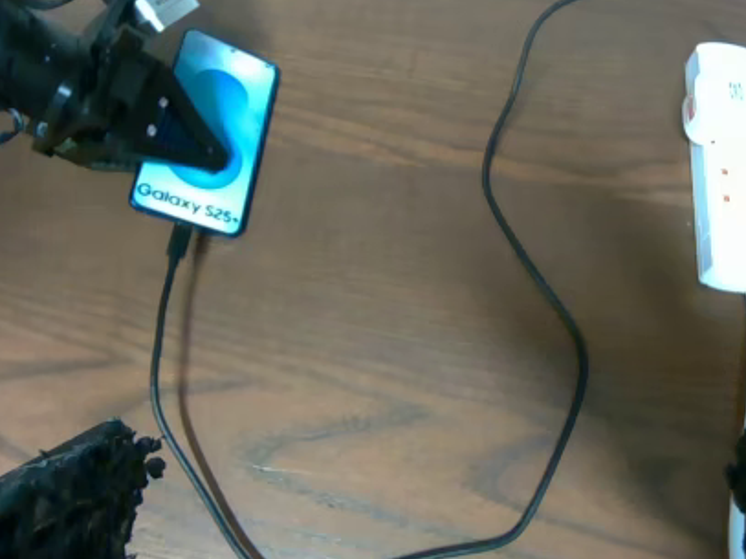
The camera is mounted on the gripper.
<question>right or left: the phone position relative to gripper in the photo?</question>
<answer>left</answer>
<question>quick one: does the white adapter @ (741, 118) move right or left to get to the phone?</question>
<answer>left</answer>
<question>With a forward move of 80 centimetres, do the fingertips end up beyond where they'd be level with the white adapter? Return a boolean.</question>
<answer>true</answer>
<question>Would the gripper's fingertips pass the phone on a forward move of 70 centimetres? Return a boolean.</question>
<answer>true</answer>
